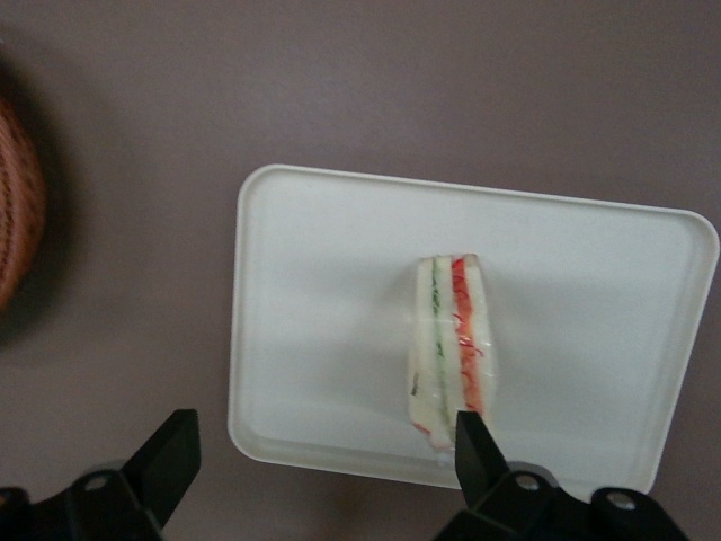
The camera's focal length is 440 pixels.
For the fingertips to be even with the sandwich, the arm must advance 14.6 centimeters.
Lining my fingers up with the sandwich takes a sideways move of 7.6 centimeters right.
